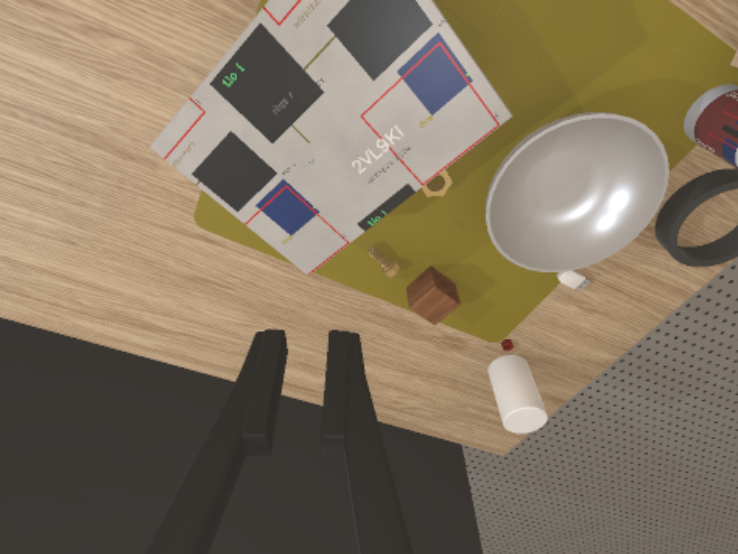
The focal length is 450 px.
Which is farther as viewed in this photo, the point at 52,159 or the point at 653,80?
the point at 52,159

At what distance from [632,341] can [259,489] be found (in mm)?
514

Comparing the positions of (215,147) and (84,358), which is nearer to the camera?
(215,147)

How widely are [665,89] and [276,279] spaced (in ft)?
1.269

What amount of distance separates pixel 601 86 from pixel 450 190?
0.142m

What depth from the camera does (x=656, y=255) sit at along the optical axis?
1.529 feet

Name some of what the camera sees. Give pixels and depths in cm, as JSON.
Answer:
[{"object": "cylinder", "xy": [517, 394], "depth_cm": 50.5}, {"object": "block", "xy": [433, 296], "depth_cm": 44.6}, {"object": "nut", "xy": [438, 187], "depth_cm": 40.8}, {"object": "plug", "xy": [573, 279], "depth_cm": 47.2}, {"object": "bowl", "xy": [576, 192], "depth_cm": 41.6}, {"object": "box", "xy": [332, 115], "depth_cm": 29.0}]

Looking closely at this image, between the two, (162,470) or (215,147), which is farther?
(162,470)

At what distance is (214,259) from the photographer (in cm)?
46.1

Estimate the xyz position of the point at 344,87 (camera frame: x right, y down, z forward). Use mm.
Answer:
(-15, -118, 280)

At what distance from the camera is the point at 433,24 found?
26.0 cm

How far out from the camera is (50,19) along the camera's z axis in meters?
0.329

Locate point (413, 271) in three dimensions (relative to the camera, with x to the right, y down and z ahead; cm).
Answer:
(4.6, -0.6, 47.4)

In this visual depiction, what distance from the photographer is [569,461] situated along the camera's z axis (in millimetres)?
1821

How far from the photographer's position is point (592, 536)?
223.8cm

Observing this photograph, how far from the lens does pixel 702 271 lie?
47.9cm

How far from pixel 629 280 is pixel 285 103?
0.404 m

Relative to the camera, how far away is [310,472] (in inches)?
25.60
